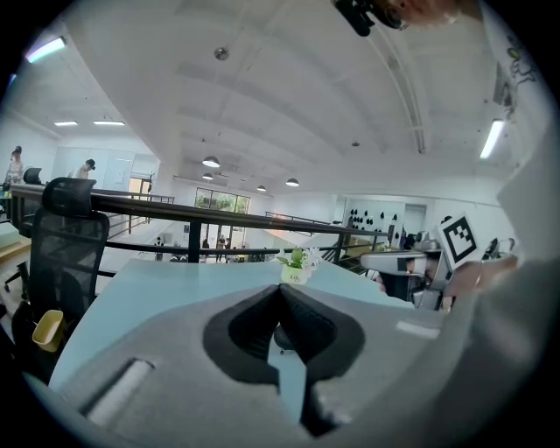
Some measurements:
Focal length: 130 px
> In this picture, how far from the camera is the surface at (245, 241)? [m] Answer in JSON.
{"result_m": 5.96}
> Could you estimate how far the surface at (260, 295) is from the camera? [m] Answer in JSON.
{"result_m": 0.09}
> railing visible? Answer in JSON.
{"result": true}
